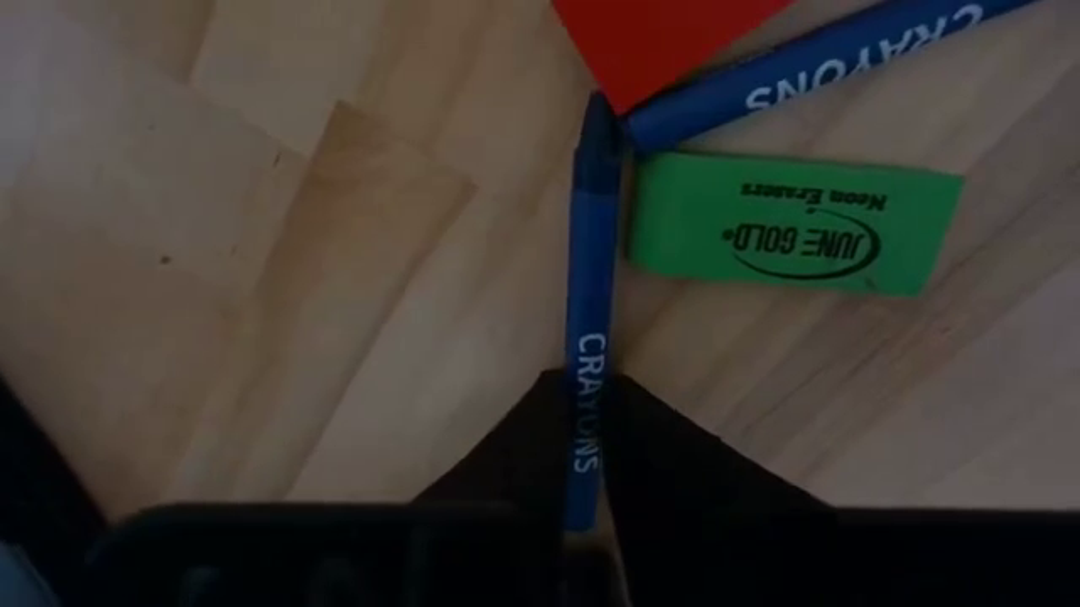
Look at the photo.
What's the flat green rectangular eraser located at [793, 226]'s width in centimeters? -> 2.0
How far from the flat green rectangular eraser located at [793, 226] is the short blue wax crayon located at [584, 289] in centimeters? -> 3.4
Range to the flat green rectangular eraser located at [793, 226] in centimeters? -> 8.6
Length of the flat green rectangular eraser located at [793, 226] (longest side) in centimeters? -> 4.8
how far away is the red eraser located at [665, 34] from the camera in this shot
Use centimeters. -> 7.3
